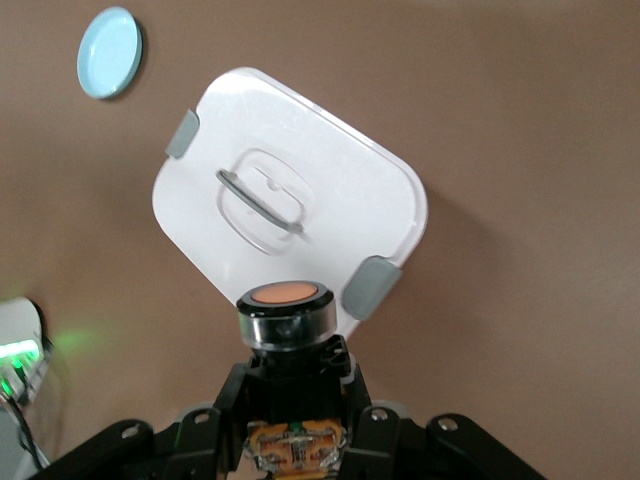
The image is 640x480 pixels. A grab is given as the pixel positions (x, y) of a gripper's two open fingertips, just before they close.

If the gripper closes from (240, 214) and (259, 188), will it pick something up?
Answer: Yes

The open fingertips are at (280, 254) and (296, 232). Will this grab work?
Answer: No

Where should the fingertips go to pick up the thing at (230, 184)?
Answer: [[249, 216], [262, 195]]

